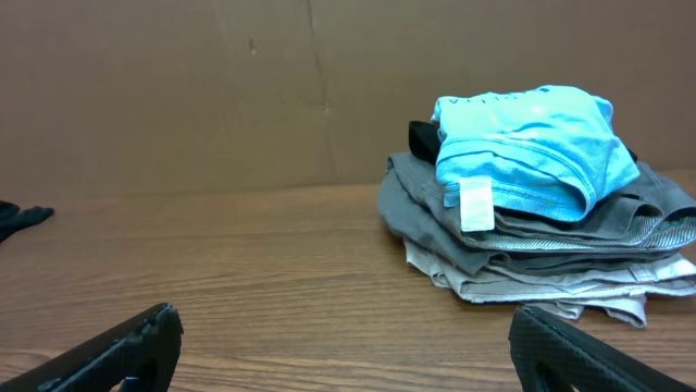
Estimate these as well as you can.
Question: How long is a straight line from the fingertips to the gray garment at x=654, y=235?
Answer: 13 inches

